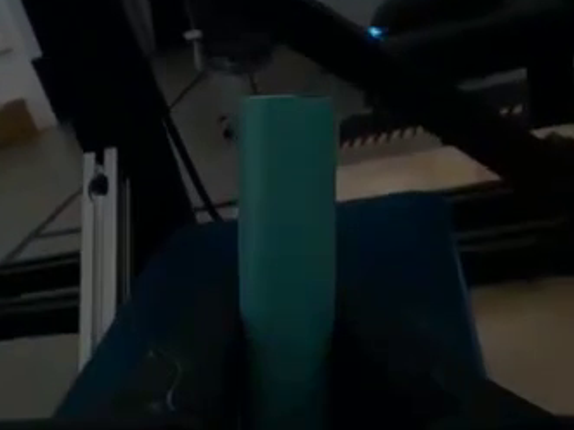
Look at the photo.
Measured from the camera, the farther of the cyan block located at (287, 238) and the teal tray located at (413, 290) is the teal tray.
Measured from the camera, the farther of the spot at (528, 283) and the spot at (463, 84) is the spot at (463, 84).
Measured from the camera, the farther of the spot at (313, 347) and the spot at (359, 214) is the spot at (359, 214).
Measured from the camera, the farther of the spot at (564, 375) and the spot at (352, 182) is the spot at (352, 182).
Along the camera's viewing axis, the spot at (361, 254) is 0.234 m out.
